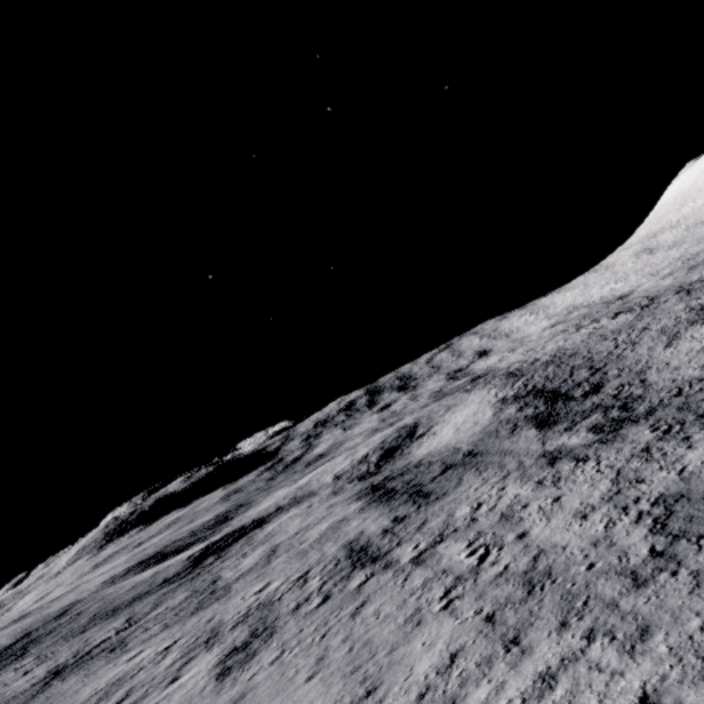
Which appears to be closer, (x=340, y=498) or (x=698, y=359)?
(x=698, y=359)

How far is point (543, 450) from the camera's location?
3080 centimetres

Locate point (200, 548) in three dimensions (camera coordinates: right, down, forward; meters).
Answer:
(-17.01, 22.17, 55.68)

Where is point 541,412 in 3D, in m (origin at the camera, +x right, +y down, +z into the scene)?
(15.45, 5.16, 42.72)

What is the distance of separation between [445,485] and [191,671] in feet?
59.9

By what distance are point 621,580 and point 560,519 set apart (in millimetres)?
6487

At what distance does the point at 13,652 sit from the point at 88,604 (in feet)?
26.5

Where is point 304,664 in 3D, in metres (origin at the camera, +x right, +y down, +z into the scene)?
(-1.54, 10.09, 15.98)

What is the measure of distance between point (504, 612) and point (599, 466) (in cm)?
1166

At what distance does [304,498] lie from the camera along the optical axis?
5926cm

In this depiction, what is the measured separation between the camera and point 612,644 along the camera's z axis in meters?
9.53

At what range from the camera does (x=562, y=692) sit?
343 inches

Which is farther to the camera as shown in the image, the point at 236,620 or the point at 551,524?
the point at 236,620

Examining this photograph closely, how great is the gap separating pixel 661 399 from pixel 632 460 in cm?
1139

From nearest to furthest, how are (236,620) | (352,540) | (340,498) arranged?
1. (236,620)
2. (352,540)
3. (340,498)

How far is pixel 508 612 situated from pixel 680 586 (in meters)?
4.10

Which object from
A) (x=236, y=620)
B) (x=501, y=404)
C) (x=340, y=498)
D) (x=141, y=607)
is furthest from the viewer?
(x=501, y=404)

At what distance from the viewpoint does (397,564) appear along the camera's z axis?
2197 centimetres

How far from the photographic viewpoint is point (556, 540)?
16.6m

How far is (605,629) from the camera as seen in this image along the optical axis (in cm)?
1016

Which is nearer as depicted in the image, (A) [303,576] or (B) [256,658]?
(B) [256,658]

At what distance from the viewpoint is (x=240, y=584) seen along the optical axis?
32.0 m

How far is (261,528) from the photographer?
51741 millimetres
